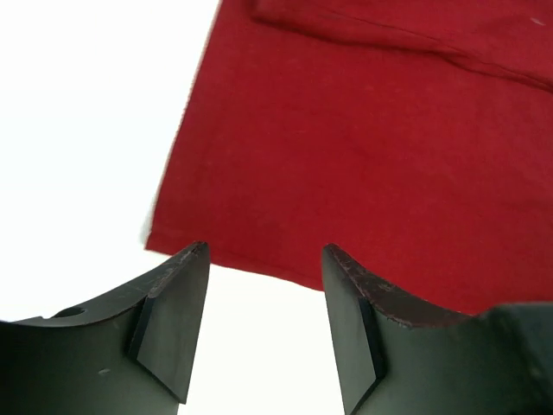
lateral move to align with the cloth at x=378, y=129	Right 0.084 m
the cloth approach depth from fingertips	0.133 m
